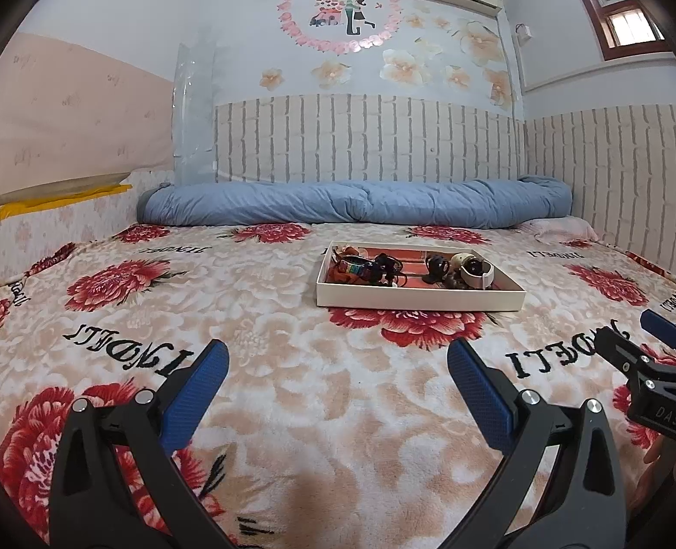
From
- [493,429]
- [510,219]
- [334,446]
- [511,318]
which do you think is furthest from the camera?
[510,219]

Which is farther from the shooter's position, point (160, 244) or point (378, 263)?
point (160, 244)

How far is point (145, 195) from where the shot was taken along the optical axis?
37.18 inches

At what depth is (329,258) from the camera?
504 mm

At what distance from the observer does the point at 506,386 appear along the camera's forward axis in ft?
0.235

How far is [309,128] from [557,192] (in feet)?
4.122

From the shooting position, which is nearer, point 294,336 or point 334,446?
point 334,446

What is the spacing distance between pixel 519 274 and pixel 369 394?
0.455 meters

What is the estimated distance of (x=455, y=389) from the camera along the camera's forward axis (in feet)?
0.710

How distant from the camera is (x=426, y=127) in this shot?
121.9cm

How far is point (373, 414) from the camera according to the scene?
0.198 meters

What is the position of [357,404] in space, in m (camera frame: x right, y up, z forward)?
(0.017, -0.111, 0.209)

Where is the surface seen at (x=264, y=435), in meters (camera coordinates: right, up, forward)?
(-0.055, -0.121, 0.169)

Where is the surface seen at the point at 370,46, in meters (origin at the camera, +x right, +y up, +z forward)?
(0.179, 1.236, 1.048)

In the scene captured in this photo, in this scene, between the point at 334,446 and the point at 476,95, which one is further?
the point at 476,95

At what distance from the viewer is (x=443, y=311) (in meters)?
0.371

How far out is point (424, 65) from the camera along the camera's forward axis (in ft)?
3.543

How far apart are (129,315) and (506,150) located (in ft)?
5.897

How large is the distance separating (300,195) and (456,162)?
3.007ft

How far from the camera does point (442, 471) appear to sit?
0.434ft

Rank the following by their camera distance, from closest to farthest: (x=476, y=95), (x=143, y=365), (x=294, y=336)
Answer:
(x=143, y=365), (x=294, y=336), (x=476, y=95)

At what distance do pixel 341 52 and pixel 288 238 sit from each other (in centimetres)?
114.1

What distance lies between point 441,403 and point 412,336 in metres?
0.111
